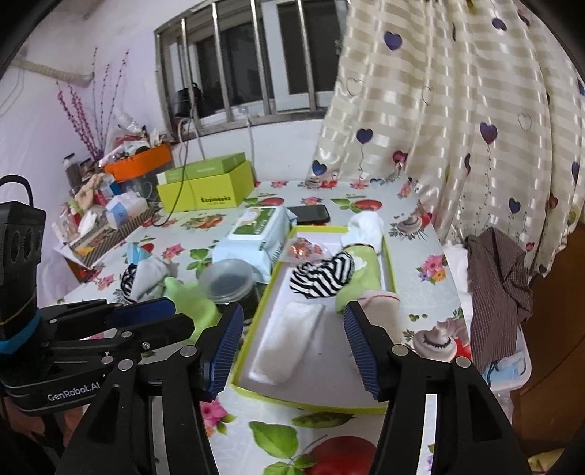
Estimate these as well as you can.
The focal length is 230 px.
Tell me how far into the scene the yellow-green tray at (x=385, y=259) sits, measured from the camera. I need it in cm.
about 30.8 centimetres
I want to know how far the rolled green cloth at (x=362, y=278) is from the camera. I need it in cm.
about 26.4 centimetres
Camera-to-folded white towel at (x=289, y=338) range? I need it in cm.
about 21.8 centimetres
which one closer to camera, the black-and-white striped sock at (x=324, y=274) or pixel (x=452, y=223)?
the black-and-white striped sock at (x=324, y=274)
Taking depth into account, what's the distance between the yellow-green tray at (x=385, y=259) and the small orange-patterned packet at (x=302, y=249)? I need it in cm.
about 12.4 centimetres
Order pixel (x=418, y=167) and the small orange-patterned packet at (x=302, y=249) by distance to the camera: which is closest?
the small orange-patterned packet at (x=302, y=249)
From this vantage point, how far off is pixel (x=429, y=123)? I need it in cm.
about 43.2 centimetres
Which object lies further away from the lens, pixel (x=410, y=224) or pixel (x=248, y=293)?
pixel (x=410, y=224)
